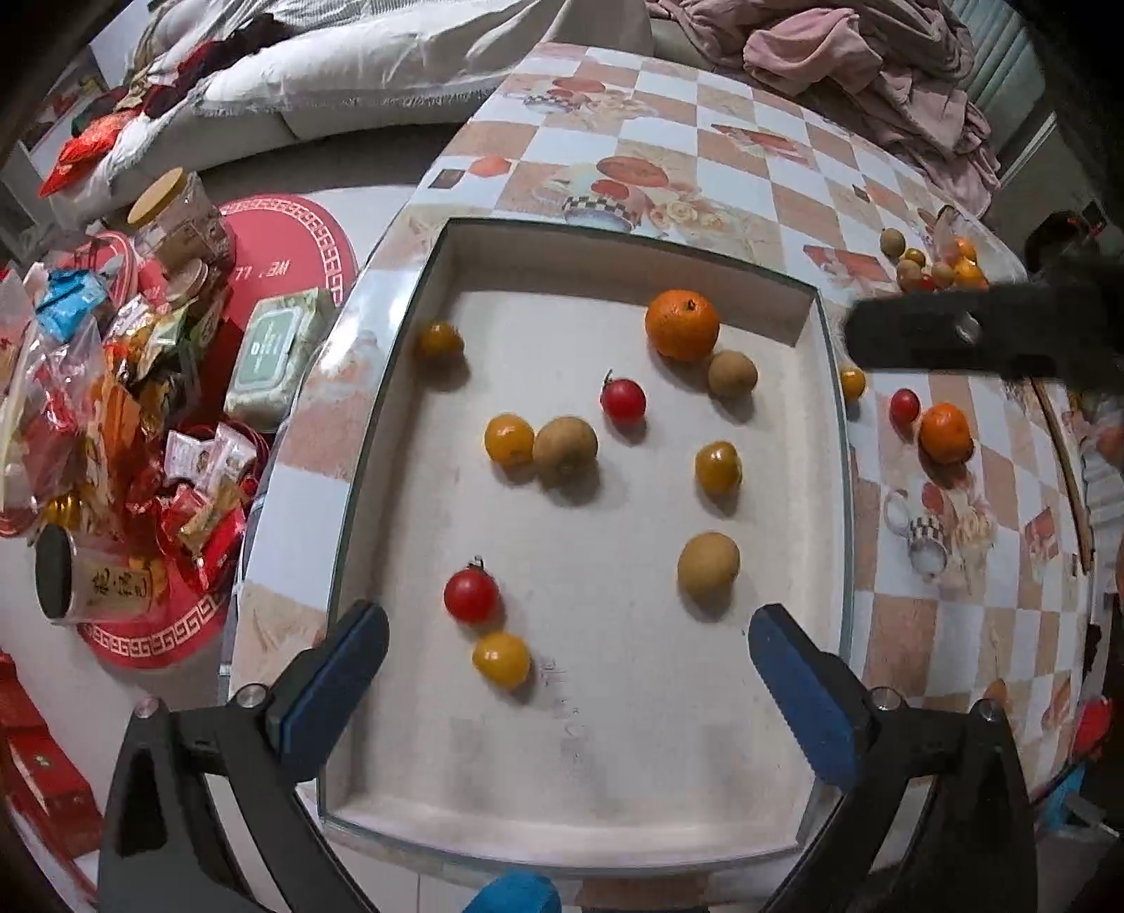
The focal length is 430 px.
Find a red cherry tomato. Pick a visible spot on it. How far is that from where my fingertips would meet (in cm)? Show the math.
Where the fingertips would meet: pixel (565, 592), depth ~ 13.1 cm
Red cherry tomato: pixel (624, 399), depth ~ 18.4 cm
Forward = object depth - fingertip depth = 18.4 - 13.1 = 5.3 cm
Right of the fingertips ~ 2.5 cm
Down from the fingertips ~ -6.9 cm
Straight-line distance = sqrt(forward**2 + right**2 + down**2) = sqrt(5.3**2 + 2.5**2 + (-6.9)**2) = 9.1 cm
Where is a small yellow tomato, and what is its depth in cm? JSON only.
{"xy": [852, 381], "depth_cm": 20.1}
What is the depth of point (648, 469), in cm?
19.2
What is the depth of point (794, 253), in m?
0.246
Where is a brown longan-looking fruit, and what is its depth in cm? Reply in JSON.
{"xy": [733, 373], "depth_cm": 19.0}
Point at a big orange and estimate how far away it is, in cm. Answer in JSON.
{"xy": [682, 325], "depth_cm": 18.5}
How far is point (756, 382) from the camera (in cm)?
19.4
